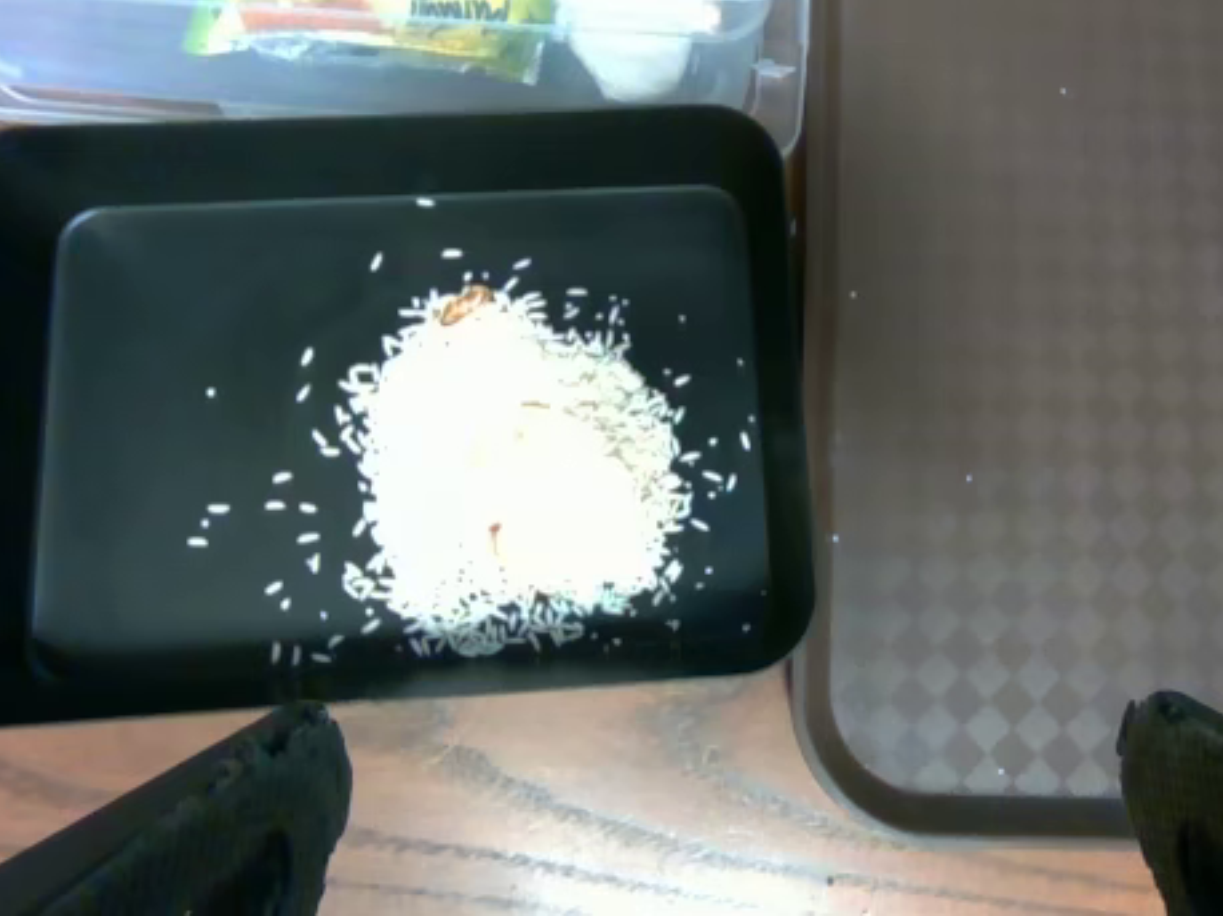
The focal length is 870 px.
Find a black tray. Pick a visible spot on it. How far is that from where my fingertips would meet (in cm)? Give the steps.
Where the fingertips would meet: at (719, 744), depth ≈ 9.5 cm
Black tray: at (153, 249), depth ≈ 31.1 cm
Forward = object depth - fingertip depth = 31.1 - 9.5 = 21.6 cm
Right of the fingertips ≈ -20.7 cm
Down from the fingertips ≈ -10.2 cm
Straight-line distance = √(forward² + right² + down²) = √(21.6² + (-20.7)² + (-10.2)²) = 31.6 cm
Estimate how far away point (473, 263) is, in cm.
31.6
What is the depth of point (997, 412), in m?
0.319
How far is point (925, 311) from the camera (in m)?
0.324
